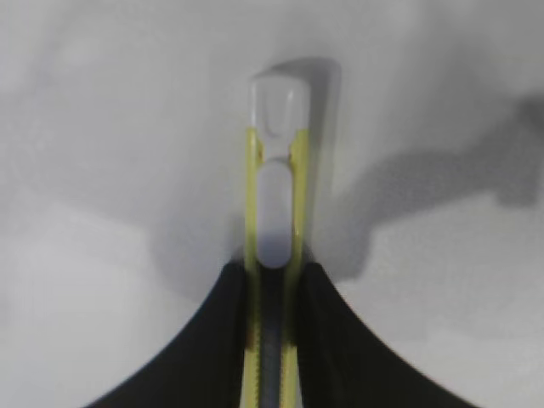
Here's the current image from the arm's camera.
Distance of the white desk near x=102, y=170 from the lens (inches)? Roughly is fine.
About 4 inches.
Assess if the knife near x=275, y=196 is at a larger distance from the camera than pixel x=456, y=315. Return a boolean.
False
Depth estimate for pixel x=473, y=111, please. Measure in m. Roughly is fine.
Estimated at 0.11 meters.
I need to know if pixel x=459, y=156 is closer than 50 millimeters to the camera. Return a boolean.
False
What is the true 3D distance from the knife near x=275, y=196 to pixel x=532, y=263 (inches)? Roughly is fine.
I'd say 3 inches.
